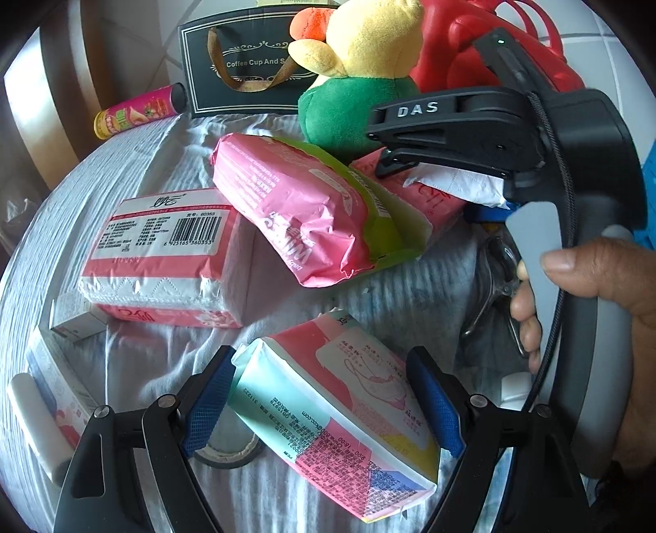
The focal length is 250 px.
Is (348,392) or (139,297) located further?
(139,297)

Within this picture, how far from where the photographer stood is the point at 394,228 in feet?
0.49

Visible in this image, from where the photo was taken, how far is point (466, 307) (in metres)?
0.17

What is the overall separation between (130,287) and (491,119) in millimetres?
192

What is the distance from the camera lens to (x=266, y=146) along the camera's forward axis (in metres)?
0.14

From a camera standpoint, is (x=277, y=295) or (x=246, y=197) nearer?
(x=246, y=197)

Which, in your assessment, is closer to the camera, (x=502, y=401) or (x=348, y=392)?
(x=348, y=392)

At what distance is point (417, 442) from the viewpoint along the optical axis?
7.8cm

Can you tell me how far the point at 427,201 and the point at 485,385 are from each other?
135mm

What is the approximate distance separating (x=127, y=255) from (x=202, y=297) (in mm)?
61

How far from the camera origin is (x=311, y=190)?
4.58 inches

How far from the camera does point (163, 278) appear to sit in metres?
0.12

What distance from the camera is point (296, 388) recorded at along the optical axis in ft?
0.28

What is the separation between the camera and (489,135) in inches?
2.93

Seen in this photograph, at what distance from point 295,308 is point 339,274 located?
5.7 cm

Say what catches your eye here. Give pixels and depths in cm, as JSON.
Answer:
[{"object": "grey handle", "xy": [537, 263], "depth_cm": 7.8}]

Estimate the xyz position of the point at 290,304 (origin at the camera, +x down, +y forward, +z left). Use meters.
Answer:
(0.015, 0.162, 0.022)

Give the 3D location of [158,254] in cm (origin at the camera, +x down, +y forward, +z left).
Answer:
(-1.4, 12.0, 9.3)
